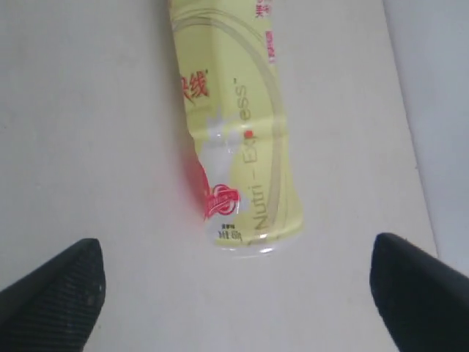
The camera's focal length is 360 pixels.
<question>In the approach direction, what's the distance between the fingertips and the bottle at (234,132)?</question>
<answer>Roughly 0.098 meters</answer>
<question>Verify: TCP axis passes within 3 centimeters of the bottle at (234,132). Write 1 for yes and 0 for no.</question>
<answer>1</answer>
